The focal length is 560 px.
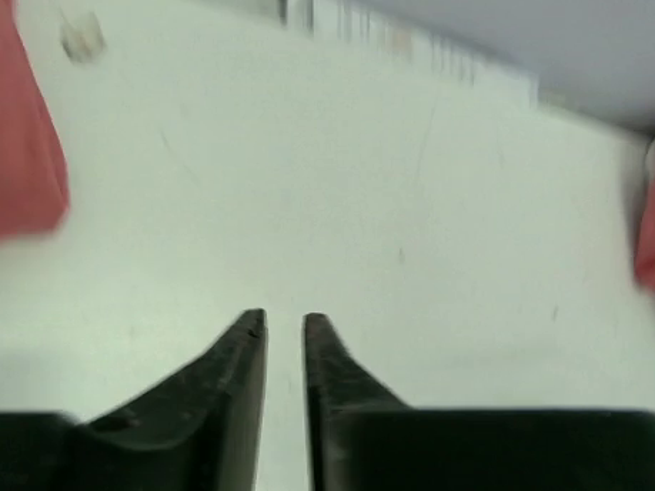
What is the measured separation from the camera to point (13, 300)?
276 mm

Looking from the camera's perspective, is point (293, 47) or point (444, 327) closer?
point (293, 47)

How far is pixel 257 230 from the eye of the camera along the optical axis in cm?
36.6

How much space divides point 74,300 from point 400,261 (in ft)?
0.787

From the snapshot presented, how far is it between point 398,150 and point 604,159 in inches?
12.78

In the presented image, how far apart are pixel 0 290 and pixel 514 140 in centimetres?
46.0

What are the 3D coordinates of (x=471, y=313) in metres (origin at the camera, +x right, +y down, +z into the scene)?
(0.121, 0.057, 0.475)

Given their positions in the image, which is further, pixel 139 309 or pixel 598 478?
pixel 139 309

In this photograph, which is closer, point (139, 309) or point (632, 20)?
point (139, 309)

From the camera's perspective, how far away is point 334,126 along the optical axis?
0.418m

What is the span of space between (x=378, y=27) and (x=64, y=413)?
0.379 m

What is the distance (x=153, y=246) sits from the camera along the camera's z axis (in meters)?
0.323

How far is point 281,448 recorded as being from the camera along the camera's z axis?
351mm

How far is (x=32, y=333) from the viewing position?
0.912 feet

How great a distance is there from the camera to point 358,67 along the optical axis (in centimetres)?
44.3

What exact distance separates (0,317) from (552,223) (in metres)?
0.492

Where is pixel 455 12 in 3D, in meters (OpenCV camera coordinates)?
(0.114, -0.208, 0.509)

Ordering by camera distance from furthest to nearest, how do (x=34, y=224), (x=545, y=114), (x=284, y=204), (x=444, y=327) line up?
(x=545, y=114) → (x=444, y=327) → (x=284, y=204) → (x=34, y=224)

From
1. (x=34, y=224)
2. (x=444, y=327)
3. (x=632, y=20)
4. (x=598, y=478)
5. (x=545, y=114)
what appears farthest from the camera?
(x=545, y=114)

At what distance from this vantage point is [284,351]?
36.4 centimetres

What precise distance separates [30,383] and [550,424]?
0.972 feet

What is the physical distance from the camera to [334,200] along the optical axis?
408mm

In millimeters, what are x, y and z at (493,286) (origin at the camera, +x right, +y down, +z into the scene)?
(145, 36, 498)
